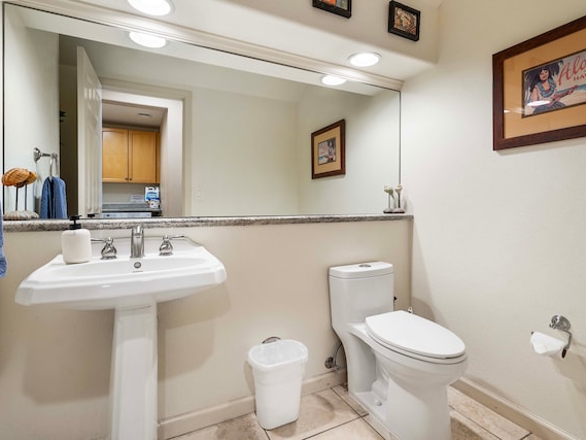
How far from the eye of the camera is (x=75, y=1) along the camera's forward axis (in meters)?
1.31

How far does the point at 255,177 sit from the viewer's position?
2144 millimetres

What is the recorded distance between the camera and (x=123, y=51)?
1603mm

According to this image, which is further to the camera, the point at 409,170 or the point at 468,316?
the point at 409,170

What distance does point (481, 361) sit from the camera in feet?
5.24

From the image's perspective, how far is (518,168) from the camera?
56.2 inches

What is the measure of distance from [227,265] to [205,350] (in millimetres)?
419

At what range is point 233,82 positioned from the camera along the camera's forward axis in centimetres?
197

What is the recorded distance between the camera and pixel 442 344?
1.21 meters

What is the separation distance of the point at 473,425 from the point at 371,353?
0.55m

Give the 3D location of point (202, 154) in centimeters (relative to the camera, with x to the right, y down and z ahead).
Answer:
(-59, -43, 195)

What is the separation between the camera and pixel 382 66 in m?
1.86

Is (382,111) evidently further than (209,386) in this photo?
Yes

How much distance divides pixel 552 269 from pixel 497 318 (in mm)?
374

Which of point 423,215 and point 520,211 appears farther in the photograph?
point 423,215

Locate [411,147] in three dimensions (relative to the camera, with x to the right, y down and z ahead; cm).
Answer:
(81, -49, 201)

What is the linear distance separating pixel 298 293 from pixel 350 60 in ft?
4.66

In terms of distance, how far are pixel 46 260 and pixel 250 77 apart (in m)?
1.52

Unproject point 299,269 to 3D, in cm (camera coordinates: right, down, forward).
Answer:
(4, 28, 165)

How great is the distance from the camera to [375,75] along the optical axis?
1984mm

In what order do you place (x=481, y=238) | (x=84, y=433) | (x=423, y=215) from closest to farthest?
(x=84, y=433) → (x=481, y=238) → (x=423, y=215)

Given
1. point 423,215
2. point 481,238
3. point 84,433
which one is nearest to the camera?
point 84,433

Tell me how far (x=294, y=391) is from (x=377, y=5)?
2.06m
